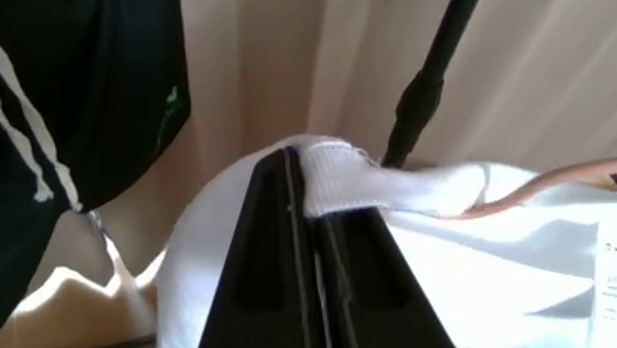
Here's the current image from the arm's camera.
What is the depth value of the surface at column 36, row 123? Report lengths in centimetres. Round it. 32 cm.
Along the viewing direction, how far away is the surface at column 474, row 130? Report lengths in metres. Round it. 1.03 m.
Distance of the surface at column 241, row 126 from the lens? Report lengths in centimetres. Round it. 82 cm.
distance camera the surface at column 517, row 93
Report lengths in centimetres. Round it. 96 cm.
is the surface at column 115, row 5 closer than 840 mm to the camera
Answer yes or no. Yes.
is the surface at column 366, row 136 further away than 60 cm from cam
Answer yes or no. Yes.
